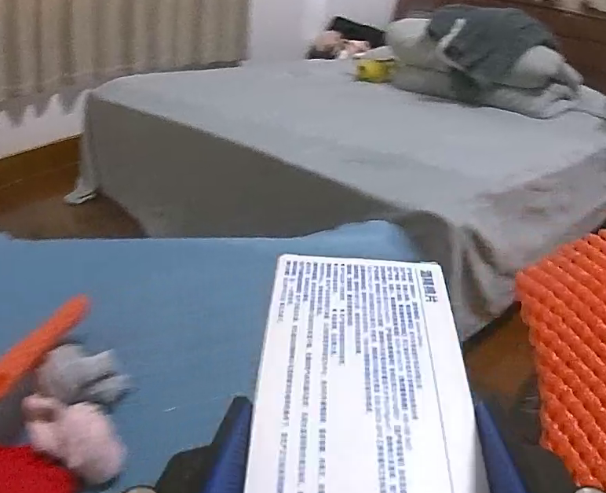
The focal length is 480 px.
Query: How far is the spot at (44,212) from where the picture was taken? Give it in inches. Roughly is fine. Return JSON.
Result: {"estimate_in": 76}
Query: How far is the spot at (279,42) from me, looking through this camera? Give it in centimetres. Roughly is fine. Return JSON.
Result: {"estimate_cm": 308}
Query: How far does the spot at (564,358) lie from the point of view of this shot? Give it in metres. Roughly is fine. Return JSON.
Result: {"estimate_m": 0.17}
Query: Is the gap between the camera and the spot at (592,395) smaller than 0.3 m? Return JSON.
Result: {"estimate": true}
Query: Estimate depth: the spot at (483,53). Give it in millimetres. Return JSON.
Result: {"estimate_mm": 1572}
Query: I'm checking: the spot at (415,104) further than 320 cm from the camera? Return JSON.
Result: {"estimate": false}
